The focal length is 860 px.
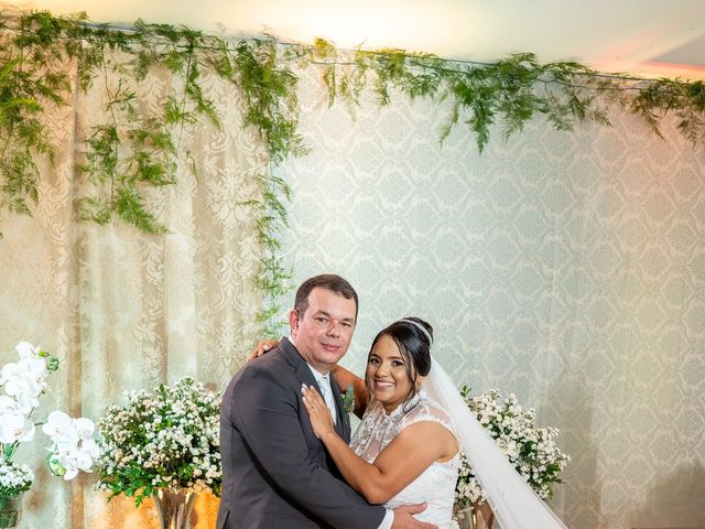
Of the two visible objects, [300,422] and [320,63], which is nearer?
[300,422]

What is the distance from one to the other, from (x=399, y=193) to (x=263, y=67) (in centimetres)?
108

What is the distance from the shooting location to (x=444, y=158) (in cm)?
517

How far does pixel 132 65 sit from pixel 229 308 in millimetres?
1412

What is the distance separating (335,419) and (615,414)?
2.92 meters

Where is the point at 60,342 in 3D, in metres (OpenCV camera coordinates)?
(-1.53, 0.41, 4.48)

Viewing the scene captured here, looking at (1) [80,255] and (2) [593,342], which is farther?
(2) [593,342]

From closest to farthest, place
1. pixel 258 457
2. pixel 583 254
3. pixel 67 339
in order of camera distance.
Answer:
1. pixel 258 457
2. pixel 67 339
3. pixel 583 254

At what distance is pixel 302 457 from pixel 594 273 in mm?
3192

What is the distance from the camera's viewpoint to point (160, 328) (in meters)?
4.69

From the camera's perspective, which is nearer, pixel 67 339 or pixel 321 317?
pixel 321 317

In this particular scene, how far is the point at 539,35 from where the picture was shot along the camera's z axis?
15.2 ft

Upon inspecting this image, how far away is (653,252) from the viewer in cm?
556

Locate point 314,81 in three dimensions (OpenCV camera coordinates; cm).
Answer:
(-22, -105, 492)

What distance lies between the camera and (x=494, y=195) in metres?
5.26

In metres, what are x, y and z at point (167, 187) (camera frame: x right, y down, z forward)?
(-1.00, -0.42, 4.66)

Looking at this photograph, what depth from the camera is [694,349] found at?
5.68m

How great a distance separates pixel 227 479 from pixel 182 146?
7.44 feet

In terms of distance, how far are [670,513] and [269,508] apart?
3.71m

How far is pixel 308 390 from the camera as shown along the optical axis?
9.79 feet

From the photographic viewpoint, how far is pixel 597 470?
5457mm

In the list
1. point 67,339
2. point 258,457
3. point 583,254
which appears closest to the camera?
point 258,457

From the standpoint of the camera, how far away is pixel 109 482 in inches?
163
